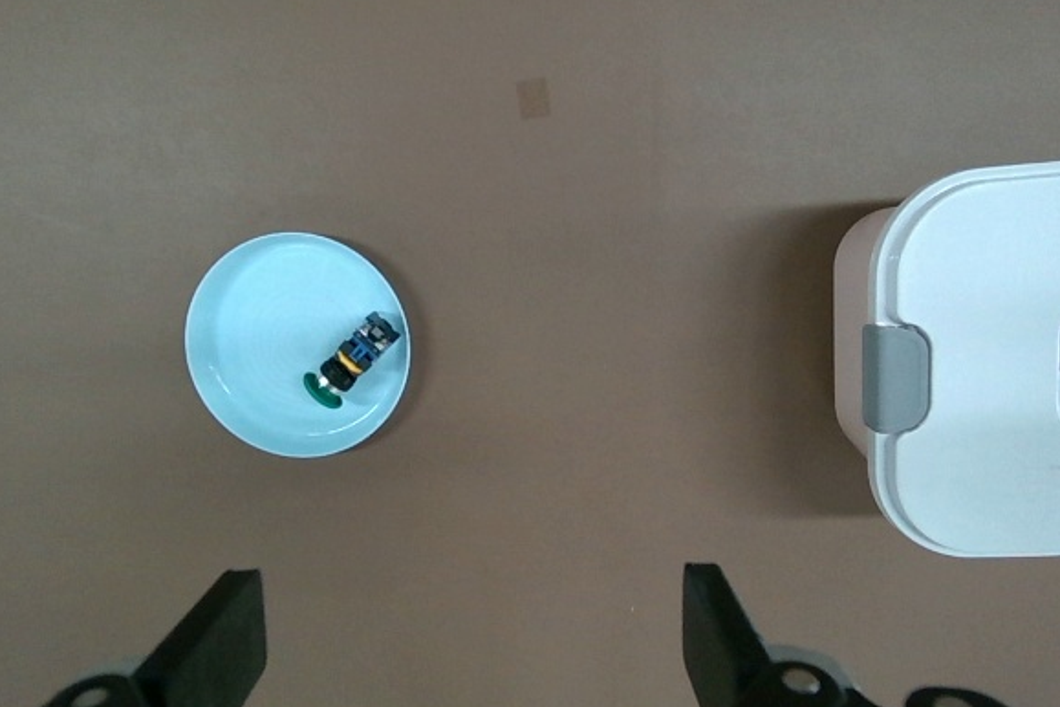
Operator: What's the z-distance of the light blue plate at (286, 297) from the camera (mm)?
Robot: It's about 580 millimeters away.
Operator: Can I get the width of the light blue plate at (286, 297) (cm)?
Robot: About 18.4 centimeters across.
